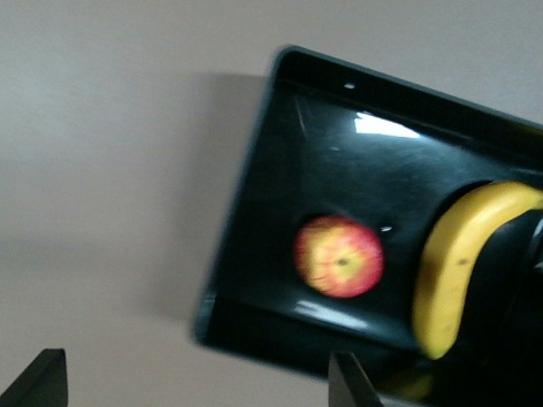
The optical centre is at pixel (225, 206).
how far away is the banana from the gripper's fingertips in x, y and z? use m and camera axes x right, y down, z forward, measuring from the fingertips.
(0.221, -0.035, 0.238)
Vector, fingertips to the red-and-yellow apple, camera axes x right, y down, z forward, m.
(0.106, -0.023, 0.211)
